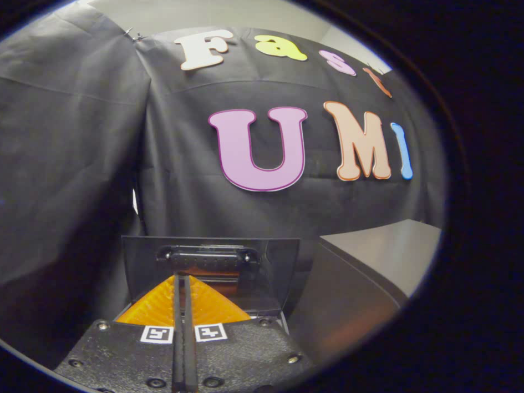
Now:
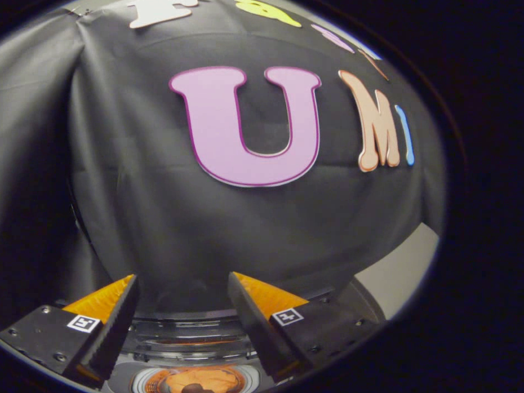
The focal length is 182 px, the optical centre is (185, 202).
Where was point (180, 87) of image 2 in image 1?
[214, 123]
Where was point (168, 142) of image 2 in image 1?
[205, 159]
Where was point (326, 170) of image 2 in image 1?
[313, 180]
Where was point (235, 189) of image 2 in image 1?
[247, 192]
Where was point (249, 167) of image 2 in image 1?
[256, 177]
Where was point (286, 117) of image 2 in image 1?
[281, 143]
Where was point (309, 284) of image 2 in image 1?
[305, 274]
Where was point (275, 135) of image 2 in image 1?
[273, 156]
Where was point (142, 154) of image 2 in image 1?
[187, 165]
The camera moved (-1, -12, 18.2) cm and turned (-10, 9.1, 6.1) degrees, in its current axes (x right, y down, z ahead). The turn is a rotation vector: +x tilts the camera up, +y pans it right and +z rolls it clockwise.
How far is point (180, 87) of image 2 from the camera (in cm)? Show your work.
Match in image 1: (214, 123)
Lens distortion: too large to triangulate
Depth by eye ≈ 30.1 cm
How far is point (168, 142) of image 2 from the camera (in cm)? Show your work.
Match in image 1: (205, 159)
Lens distortion: too large to triangulate
Depth by eye ≈ 36.2 cm
